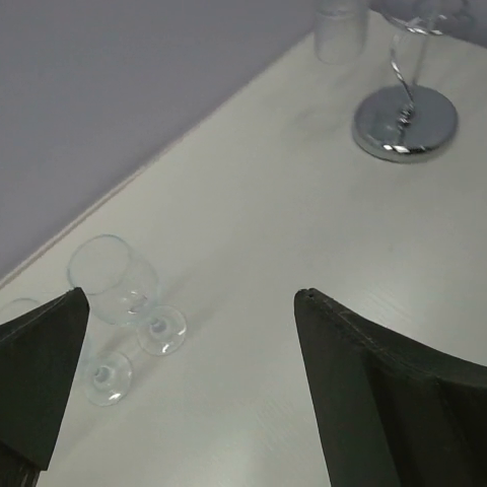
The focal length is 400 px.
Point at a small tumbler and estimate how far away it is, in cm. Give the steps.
Location: (340, 19)
Edges: (315, 31), (366, 31)
Size in pixels = 366 - 315 = 51 px
True size ~ 6.4 cm
Distance = focal length * true size / size in pixels = 400 * 6.4 / 51 = 50.2 cm
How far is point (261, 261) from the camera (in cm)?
54.9
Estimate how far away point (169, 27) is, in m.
0.560
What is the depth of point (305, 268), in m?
0.530
